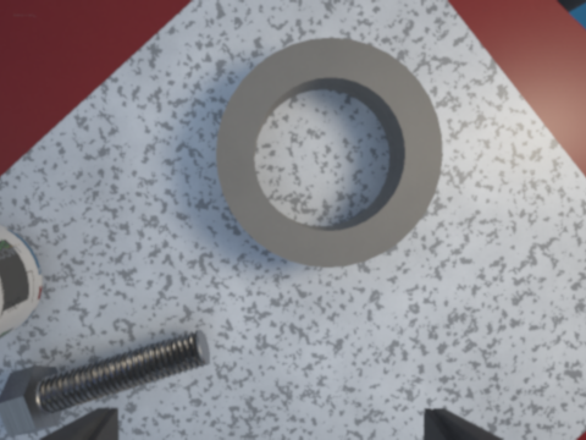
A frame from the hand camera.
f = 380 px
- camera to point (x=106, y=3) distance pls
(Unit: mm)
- 199 mm
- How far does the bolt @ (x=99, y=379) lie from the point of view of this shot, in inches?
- 7.5 in
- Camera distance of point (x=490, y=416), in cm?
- 23.8 cm
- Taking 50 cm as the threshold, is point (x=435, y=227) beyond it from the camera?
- no
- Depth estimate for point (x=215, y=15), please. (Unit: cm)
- 20.4 cm
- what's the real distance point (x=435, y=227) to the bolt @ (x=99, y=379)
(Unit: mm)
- 201 mm
